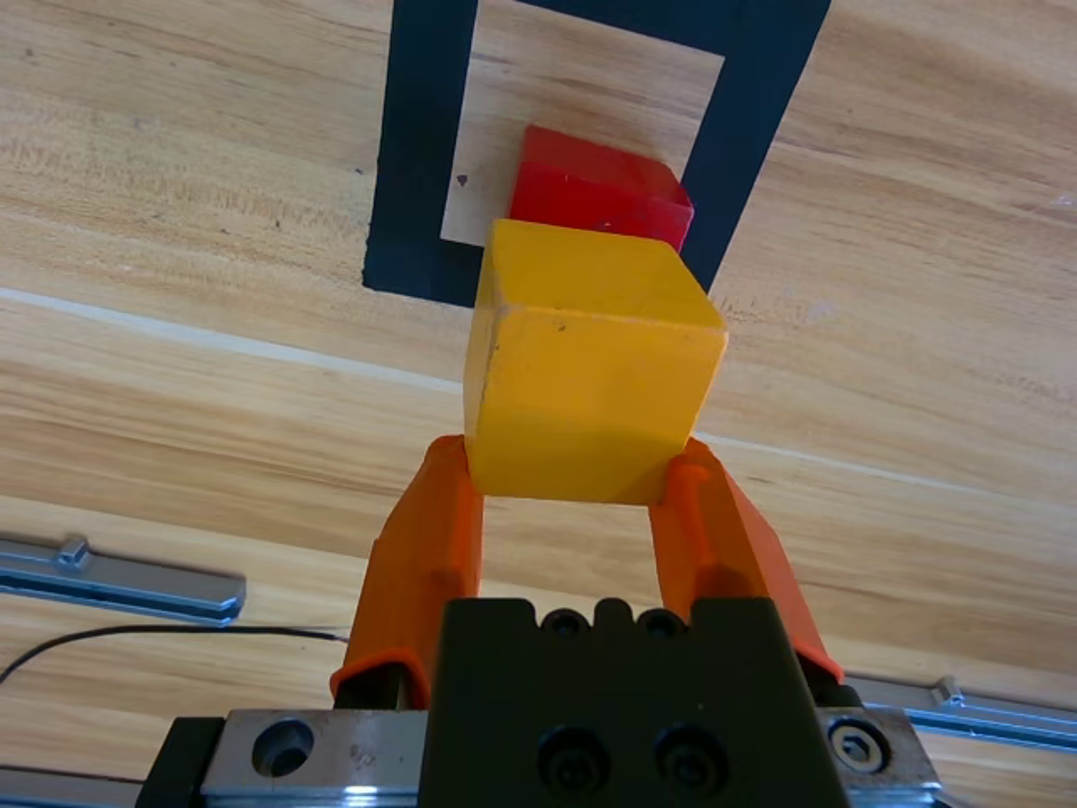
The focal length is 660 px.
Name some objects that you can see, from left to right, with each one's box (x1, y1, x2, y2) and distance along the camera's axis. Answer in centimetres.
metal rail: [0, 534, 246, 626]; 25.6 cm
red cube: [508, 126, 693, 251]; 14.1 cm
metal rail: [846, 677, 1077, 752]; 30.7 cm

